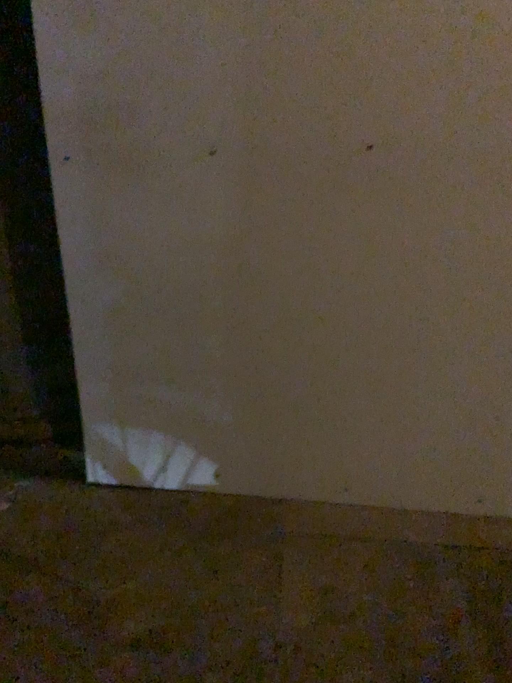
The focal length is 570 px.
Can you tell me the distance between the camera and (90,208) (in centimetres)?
160

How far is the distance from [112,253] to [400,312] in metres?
0.84

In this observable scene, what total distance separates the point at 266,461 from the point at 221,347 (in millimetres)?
425

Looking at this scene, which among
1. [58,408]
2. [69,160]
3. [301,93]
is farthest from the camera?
[58,408]

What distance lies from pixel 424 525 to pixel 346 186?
3.42 feet

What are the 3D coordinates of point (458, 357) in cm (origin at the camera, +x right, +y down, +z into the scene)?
(59, 7, 165)

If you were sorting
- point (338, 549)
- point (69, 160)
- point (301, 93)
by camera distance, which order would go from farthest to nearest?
point (338, 549) > point (69, 160) > point (301, 93)

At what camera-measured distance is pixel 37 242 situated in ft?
5.91

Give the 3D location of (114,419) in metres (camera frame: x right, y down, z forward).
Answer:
(-0.46, 0.28, 1.87)

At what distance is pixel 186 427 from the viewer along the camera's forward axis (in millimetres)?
1847

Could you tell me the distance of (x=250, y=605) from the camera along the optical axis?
148cm

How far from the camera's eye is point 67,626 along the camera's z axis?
4.69ft

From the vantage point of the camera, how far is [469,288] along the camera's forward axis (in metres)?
1.57

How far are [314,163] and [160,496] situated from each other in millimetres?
1155

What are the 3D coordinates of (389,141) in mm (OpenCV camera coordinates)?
(340, -487, 1446)

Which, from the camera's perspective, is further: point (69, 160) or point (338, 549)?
point (338, 549)

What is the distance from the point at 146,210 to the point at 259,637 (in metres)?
1.14

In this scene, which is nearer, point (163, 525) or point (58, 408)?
point (163, 525)

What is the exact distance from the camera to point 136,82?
145cm

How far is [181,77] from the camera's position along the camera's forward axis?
1.43 meters

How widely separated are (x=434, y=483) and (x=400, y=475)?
0.11 m

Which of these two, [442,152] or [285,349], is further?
[285,349]

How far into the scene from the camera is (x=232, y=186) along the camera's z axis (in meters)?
1.53
